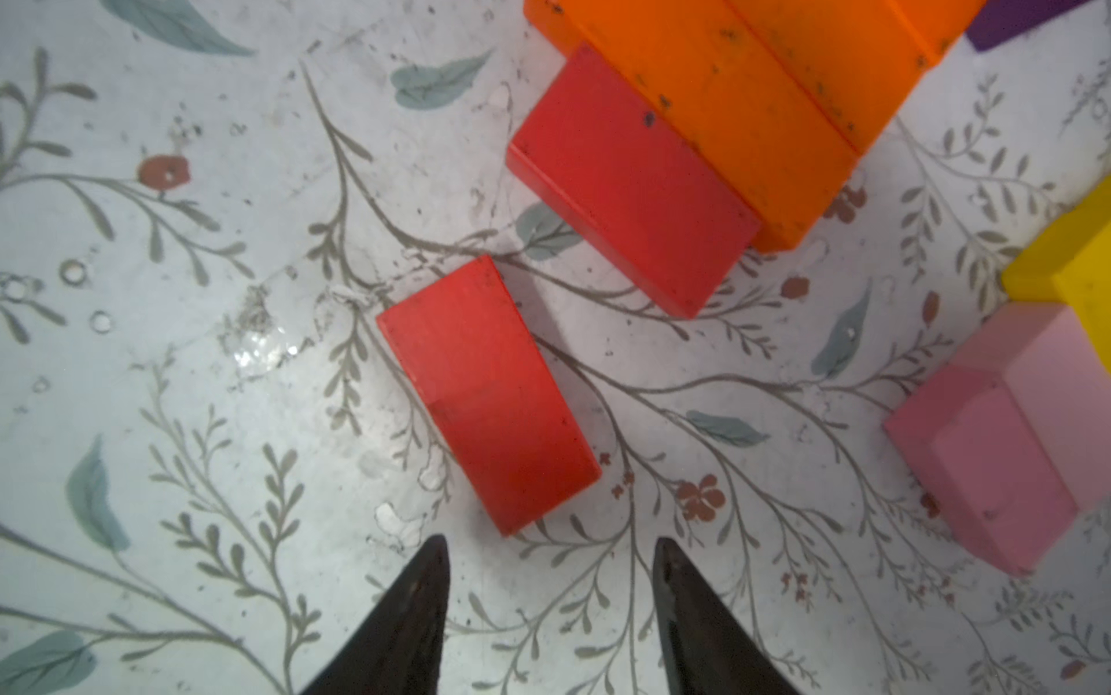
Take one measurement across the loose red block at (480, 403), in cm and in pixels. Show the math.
Physical size ≈ 3.0 cm
Endpoints: (438, 428), (546, 366)
Size in pixels = sqrt((546 - 438)^2 + (428 - 366)^2) = 125 px
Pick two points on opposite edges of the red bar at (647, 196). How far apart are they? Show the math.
Physical size ≈ 6.0 cm
Endpoints: (540, 99), (728, 271)
Size in pixels = sqrt((728 - 540)^2 + (271 - 99)^2) = 255 px
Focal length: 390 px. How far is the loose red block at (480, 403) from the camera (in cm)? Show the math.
Depth = focal length * physical size / size in pixels = 390 * 3.0 / 125 = 9.4 cm
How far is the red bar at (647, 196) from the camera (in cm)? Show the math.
Depth = focal length * physical size / size in pixels = 390 * 6.0 / 255 = 9.2 cm
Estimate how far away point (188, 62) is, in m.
0.091
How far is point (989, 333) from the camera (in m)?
0.125
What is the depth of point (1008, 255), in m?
0.128
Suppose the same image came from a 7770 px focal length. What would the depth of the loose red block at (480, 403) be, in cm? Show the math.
Depth = focal length * physical size / size in pixels = 7770 * 3.0 / 125 = 186.5 cm
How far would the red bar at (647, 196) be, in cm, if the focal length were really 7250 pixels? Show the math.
Depth = focal length * physical size / size in pixels = 7250 * 6.0 / 255 = 170.6 cm
